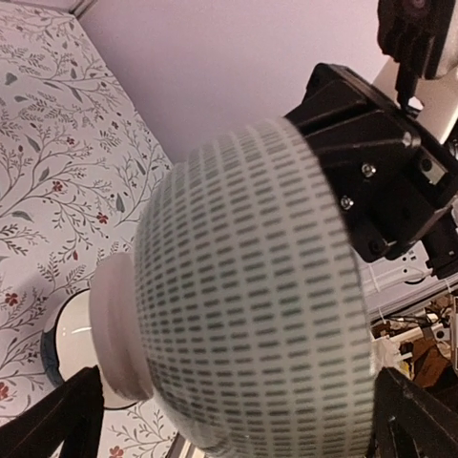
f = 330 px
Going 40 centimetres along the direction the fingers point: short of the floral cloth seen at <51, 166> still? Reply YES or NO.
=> NO
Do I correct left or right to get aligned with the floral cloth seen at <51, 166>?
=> left
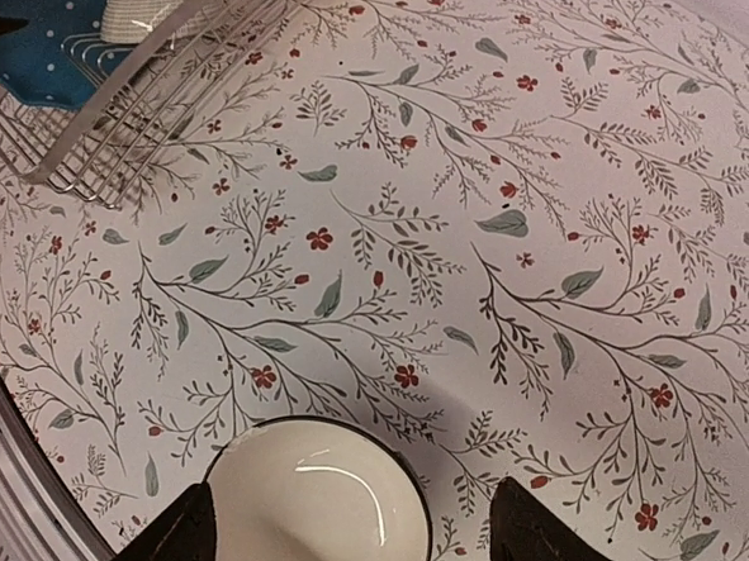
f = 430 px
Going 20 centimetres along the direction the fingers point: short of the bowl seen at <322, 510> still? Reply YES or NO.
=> NO
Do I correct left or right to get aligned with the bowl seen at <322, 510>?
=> left
